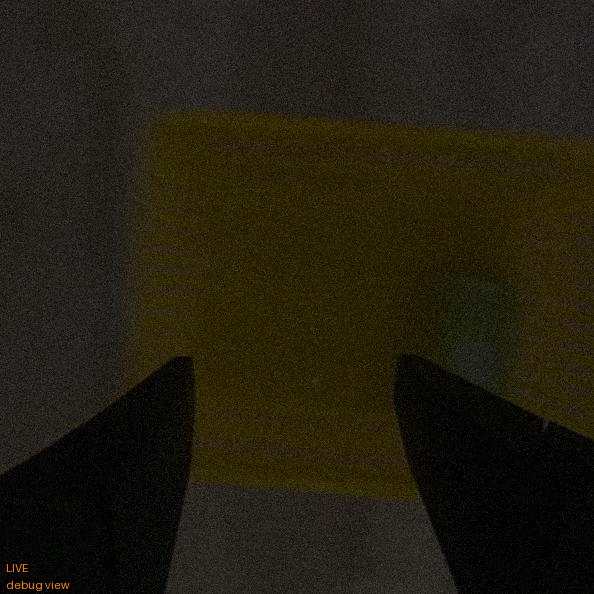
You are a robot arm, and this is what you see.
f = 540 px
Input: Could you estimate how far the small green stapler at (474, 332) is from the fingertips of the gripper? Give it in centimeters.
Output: 11.3 cm away.
